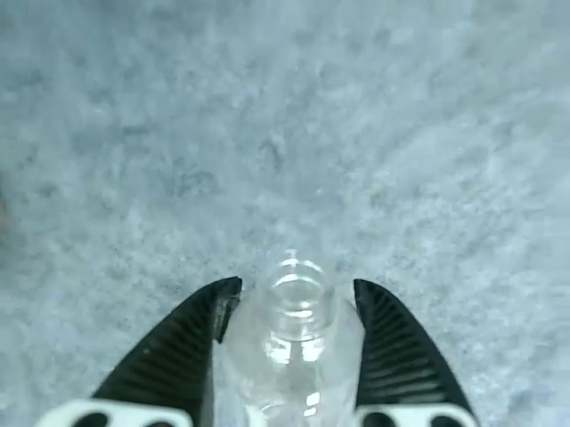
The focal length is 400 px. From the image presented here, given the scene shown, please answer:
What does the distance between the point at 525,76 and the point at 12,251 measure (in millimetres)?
184

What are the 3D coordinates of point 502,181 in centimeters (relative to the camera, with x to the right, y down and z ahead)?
(6.5, -1.0, 12.7)

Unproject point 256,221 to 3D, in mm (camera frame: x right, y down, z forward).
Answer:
(-13, 3, 139)

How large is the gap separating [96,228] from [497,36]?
0.461ft

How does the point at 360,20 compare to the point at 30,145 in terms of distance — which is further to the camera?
the point at 30,145

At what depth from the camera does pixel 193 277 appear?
6.03 inches

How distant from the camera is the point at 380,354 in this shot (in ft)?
0.30

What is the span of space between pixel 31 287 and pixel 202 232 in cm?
7.8

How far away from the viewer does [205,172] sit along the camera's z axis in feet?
0.43

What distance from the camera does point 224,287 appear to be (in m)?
0.12

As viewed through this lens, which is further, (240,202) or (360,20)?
(240,202)

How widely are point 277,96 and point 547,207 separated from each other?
9.3 cm

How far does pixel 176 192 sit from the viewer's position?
13.6 centimetres

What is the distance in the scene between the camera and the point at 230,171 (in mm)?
131

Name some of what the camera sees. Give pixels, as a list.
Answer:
- clear bottle [298, 311]

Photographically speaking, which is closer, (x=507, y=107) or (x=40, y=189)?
(x=507, y=107)

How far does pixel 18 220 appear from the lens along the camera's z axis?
0.477ft

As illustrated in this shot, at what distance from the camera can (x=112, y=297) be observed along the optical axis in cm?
16.0
